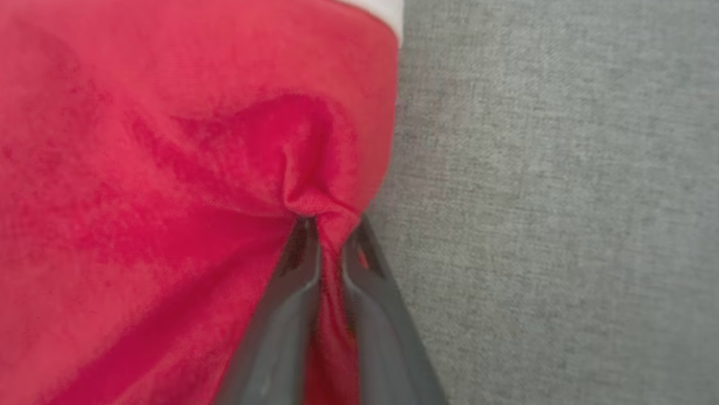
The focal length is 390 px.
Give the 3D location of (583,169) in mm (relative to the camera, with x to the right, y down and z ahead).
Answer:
(56, -8, 95)

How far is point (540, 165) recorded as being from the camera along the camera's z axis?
0.317ft

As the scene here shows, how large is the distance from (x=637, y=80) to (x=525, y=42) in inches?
1.13

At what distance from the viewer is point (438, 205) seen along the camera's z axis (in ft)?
0.324

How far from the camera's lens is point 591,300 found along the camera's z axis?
0.094 meters

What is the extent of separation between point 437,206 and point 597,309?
46 mm

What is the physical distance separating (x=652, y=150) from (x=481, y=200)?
43 mm

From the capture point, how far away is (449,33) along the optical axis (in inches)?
4.00

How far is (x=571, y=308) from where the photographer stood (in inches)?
3.70

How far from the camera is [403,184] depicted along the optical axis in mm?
100

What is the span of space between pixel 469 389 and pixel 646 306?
0.155 feet

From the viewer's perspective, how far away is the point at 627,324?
92 millimetres

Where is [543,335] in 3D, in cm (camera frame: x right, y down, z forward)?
(4.6, 3.3, 9.5)

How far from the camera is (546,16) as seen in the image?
99mm

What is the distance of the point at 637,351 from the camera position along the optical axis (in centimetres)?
9.2

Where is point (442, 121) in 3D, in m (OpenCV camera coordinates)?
(0.022, -0.021, 0.100)

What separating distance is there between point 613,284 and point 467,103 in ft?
0.189

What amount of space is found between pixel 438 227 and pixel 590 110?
0.047 meters
